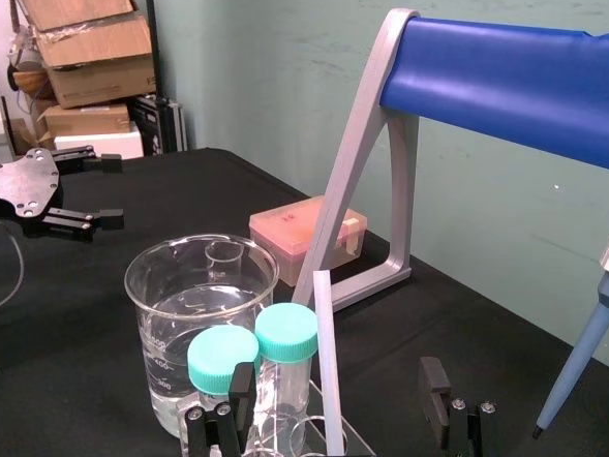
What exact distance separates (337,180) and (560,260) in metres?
0.477

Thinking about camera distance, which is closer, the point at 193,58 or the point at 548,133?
the point at 548,133

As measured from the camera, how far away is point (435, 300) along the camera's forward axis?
1.443 feet

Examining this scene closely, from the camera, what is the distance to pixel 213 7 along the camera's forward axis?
1.317 meters

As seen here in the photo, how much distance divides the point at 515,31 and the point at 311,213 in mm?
287

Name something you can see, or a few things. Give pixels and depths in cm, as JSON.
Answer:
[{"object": "rod", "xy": [327, 360], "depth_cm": 16.4}]

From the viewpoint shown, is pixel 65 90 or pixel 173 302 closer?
pixel 173 302

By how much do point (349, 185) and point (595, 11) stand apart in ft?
1.473

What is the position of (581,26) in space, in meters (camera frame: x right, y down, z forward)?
(0.368, -0.269, 0.531)

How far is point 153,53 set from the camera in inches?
46.42

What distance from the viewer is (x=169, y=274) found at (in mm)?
289

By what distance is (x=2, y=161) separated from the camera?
1.151 m

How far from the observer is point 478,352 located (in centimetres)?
37.2

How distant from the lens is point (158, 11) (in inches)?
66.79

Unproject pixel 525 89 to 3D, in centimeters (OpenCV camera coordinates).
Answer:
(13.6, -8.6, 24.7)

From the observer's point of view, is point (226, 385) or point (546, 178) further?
point (546, 178)

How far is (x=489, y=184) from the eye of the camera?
699 mm

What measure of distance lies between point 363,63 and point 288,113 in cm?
31.7
